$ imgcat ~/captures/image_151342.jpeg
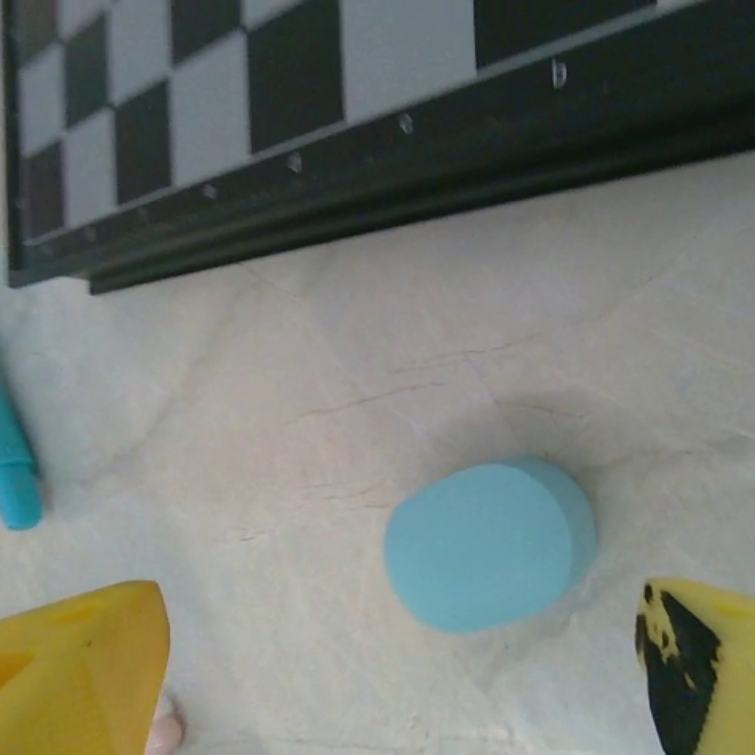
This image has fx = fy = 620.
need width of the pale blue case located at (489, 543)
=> 3.9 centimeters
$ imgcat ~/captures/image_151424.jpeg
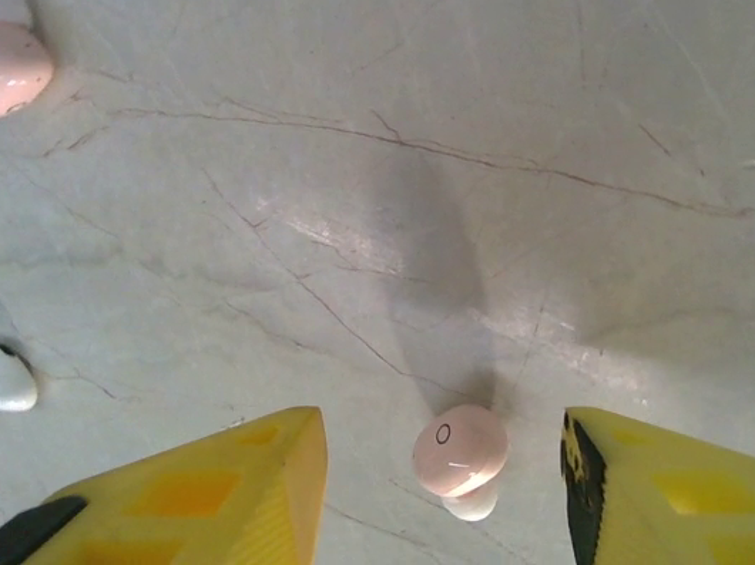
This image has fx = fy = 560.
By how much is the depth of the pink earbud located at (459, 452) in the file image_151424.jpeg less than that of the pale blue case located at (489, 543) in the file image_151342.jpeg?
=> 4.4 centimeters
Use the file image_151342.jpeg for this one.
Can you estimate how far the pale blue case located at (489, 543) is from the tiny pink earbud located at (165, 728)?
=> 21.5 centimeters
